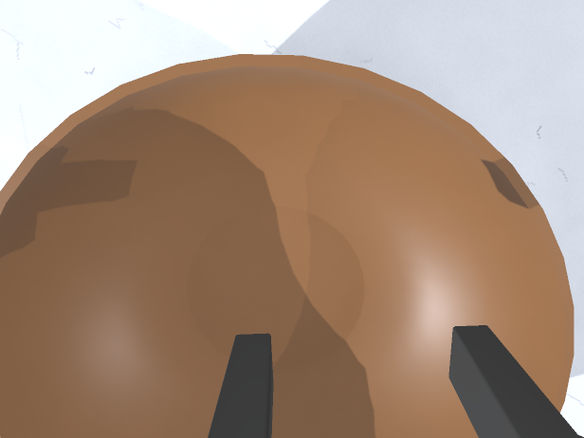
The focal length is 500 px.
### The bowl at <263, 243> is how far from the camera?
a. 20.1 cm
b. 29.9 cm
a.

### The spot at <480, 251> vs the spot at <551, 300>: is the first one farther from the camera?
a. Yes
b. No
a.

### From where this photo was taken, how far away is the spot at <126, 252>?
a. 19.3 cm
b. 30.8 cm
a.

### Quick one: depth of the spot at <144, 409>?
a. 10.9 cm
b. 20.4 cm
b.

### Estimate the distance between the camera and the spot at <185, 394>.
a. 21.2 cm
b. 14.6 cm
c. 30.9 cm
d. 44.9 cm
a.

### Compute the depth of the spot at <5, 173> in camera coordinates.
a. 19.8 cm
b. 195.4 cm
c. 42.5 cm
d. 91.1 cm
a.

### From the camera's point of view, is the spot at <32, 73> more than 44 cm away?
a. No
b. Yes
a.

